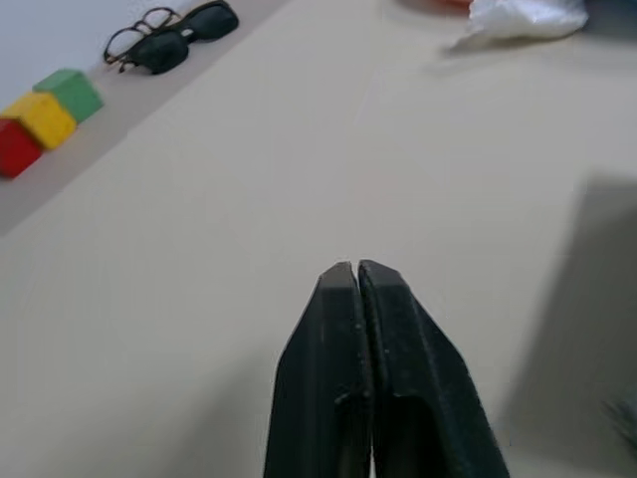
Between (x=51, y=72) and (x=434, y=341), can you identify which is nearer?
(x=434, y=341)

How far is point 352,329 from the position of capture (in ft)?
0.220

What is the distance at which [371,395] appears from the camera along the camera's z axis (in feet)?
0.191

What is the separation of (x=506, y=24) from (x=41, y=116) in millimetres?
439

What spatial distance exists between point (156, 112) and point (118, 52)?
0.188 metres

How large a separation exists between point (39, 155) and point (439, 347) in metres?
0.466

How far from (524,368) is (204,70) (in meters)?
0.418

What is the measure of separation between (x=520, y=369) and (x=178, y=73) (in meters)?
0.445

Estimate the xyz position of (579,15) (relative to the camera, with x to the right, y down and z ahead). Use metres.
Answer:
(0.204, -0.173, 0.305)

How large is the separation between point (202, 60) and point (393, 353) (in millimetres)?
471

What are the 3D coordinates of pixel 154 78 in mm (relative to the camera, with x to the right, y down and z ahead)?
(-187, -184, 453)

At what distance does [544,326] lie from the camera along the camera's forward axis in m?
0.159

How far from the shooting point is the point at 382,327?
0.221 ft

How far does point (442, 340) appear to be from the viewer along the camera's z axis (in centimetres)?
6.8

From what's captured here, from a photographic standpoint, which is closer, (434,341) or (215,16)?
(434,341)

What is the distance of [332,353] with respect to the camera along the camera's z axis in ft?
0.206

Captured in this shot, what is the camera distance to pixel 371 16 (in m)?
0.409

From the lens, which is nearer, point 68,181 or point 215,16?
point 68,181

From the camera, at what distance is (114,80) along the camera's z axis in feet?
1.573

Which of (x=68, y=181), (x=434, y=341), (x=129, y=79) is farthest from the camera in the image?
(x=129, y=79)

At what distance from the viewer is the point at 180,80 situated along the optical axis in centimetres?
43.0

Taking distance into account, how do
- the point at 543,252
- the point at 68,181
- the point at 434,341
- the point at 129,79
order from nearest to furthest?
the point at 434,341
the point at 543,252
the point at 68,181
the point at 129,79

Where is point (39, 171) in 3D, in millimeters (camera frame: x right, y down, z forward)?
(-271, -64, 381)
